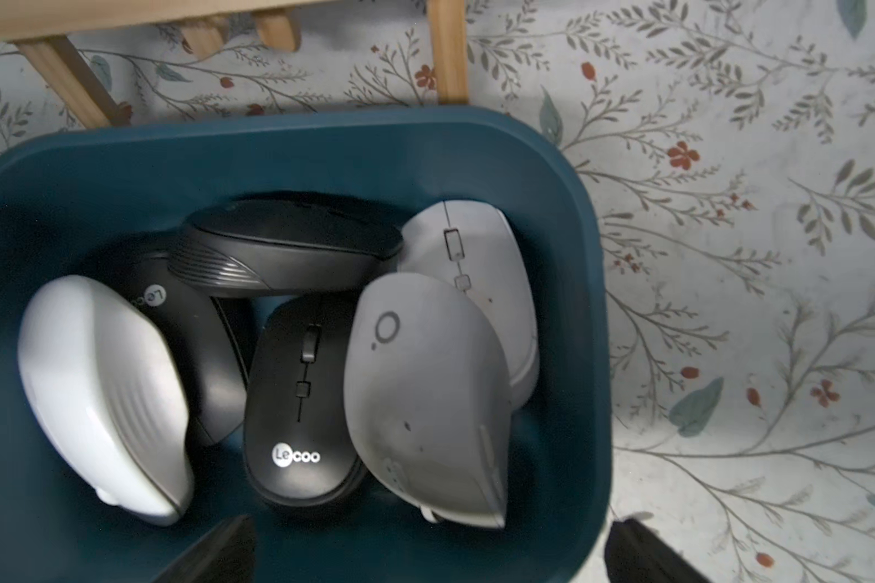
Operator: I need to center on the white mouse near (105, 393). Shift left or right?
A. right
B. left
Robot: B. left
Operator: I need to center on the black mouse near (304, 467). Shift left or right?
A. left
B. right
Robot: A. left
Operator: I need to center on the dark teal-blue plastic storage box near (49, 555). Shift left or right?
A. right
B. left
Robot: B. left
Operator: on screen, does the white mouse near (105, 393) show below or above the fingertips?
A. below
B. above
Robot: B. above
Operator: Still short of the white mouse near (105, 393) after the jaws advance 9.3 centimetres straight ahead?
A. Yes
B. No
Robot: B. No
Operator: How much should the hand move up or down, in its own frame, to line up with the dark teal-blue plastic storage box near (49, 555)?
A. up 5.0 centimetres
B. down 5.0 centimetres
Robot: B. down 5.0 centimetres
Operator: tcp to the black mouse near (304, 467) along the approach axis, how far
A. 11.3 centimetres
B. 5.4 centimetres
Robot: B. 5.4 centimetres
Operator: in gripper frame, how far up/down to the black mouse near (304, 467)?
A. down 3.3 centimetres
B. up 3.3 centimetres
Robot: A. down 3.3 centimetres
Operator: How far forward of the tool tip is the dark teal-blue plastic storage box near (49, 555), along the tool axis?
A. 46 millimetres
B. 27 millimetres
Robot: B. 27 millimetres
